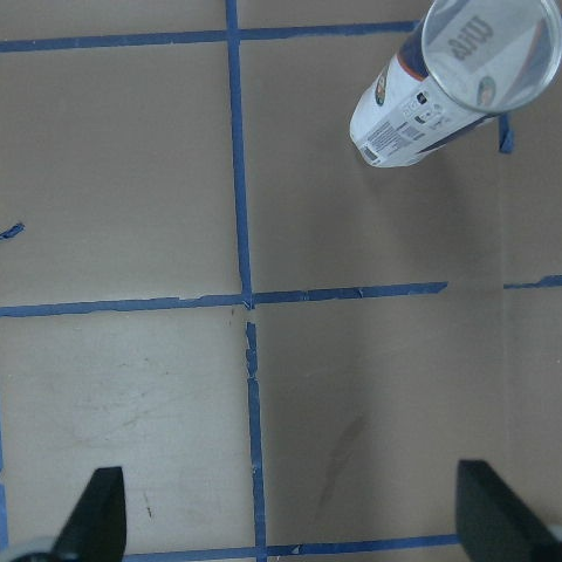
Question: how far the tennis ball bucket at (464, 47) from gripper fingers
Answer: Roughly 0.272 m.

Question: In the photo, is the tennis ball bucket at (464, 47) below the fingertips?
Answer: No.

